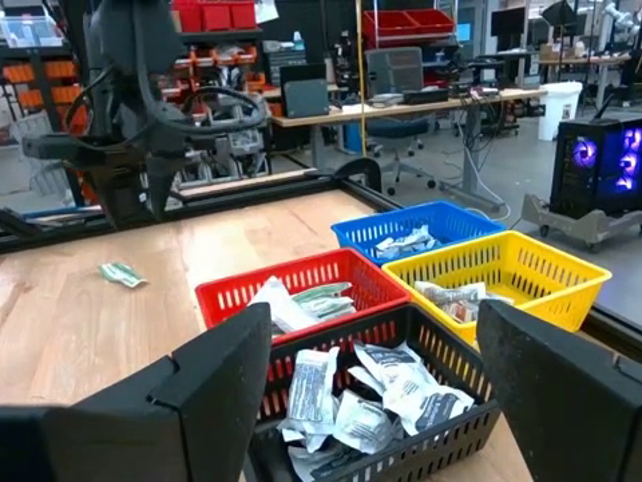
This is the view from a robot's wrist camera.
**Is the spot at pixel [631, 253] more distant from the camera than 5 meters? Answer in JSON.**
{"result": false}

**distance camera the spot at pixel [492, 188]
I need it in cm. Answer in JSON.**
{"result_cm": 310.6}

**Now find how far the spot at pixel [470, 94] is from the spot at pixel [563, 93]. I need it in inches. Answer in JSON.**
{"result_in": 80.1}

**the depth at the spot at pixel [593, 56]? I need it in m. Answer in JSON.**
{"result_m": 4.498}

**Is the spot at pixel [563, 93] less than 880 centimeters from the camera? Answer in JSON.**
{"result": true}

